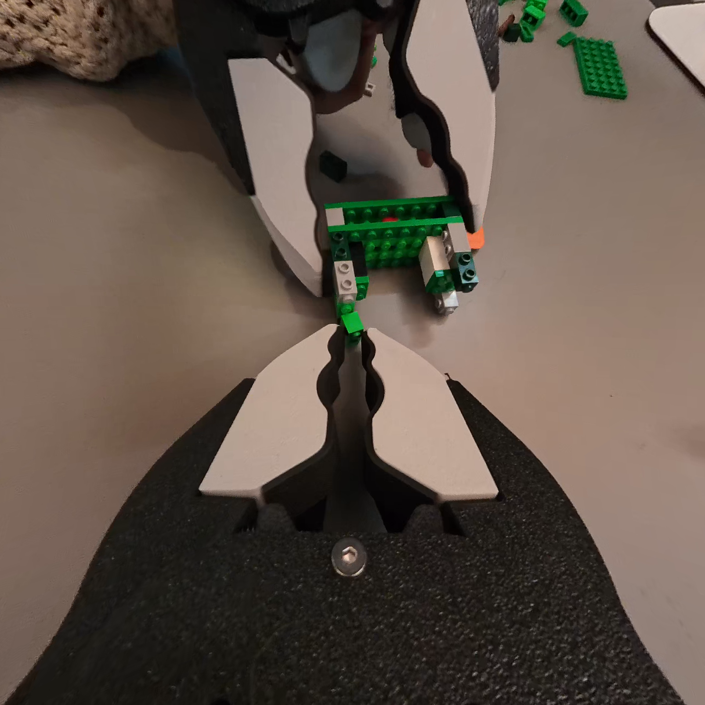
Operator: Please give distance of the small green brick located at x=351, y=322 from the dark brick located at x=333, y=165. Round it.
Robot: 4 inches
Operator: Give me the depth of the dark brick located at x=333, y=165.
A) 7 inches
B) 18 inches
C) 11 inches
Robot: A) 7 inches
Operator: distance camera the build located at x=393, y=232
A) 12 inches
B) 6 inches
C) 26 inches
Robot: B) 6 inches
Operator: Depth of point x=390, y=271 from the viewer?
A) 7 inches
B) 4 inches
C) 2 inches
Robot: A) 7 inches
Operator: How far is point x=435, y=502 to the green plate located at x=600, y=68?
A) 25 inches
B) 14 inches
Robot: B) 14 inches
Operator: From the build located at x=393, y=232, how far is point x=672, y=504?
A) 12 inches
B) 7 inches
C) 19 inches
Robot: B) 7 inches
